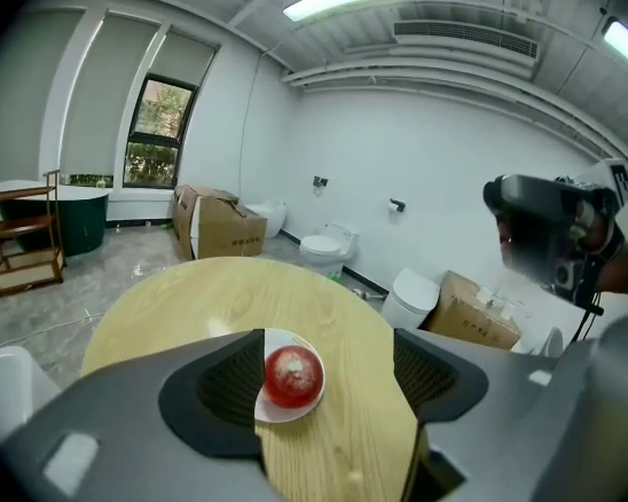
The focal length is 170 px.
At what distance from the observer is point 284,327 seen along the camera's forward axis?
12.47 inches

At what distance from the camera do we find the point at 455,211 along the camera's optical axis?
139.7cm

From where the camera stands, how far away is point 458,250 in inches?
55.82

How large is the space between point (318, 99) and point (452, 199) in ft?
8.060

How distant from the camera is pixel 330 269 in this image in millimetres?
1838

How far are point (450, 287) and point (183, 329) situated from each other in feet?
5.036

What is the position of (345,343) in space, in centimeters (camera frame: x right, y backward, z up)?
(6.0, -31.5, -18.4)

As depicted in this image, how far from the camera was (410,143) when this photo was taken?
5.135 ft

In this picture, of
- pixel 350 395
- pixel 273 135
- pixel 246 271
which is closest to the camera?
pixel 350 395

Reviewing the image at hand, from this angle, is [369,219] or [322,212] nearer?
[369,219]

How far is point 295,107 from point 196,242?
8.843 ft

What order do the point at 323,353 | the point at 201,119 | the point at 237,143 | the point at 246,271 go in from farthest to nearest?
the point at 237,143 > the point at 201,119 > the point at 246,271 > the point at 323,353

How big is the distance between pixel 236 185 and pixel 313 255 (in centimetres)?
186.9

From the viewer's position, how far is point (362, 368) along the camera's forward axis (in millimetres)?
267

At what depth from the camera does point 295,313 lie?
35.9cm

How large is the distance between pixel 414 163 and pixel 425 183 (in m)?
0.268

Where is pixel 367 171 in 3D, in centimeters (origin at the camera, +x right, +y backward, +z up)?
(63.5, -192.8, 97.7)

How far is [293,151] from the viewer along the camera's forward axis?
2.599 meters

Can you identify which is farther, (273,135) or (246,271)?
(273,135)

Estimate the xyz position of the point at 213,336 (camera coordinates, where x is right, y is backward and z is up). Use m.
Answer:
(-0.166, -0.249, -0.138)

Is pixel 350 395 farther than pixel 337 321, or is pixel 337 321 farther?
pixel 337 321

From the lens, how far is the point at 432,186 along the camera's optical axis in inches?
59.33

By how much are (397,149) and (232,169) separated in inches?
89.80
